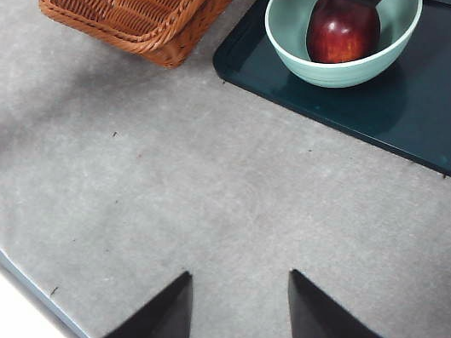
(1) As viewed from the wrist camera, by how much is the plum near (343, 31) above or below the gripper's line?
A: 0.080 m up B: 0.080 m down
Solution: A
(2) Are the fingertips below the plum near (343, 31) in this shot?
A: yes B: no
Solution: A
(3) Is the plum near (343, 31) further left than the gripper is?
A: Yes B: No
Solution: B
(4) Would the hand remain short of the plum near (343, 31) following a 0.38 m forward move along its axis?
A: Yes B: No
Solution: B
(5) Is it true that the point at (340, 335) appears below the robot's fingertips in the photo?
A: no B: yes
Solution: B
